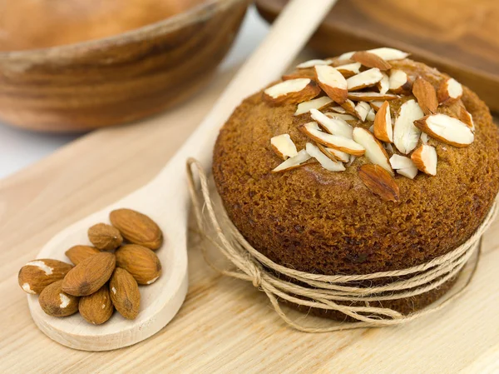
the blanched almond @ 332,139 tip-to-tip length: 24 mm
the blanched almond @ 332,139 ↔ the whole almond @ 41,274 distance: 116 mm
